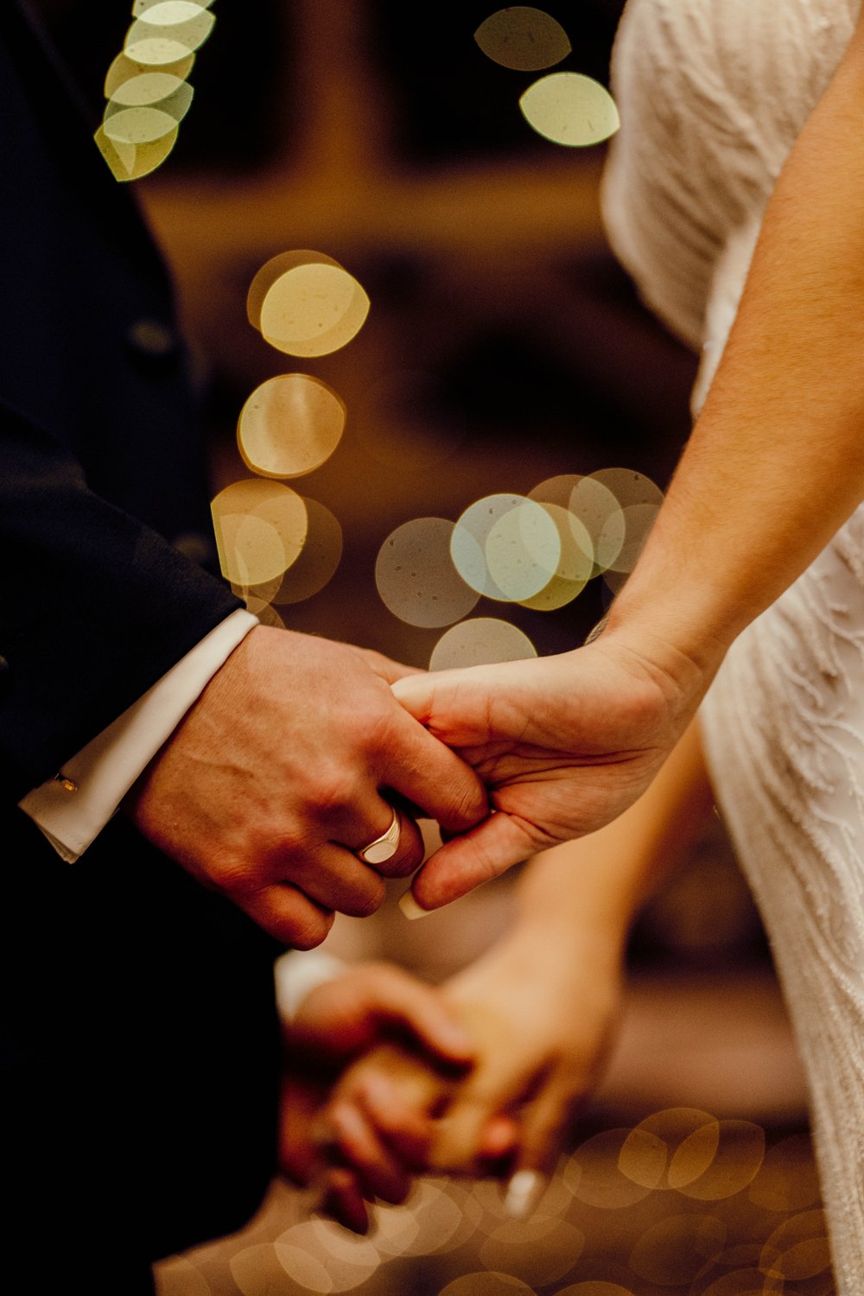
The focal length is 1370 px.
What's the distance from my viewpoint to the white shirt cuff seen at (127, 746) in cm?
about 41.2 cm
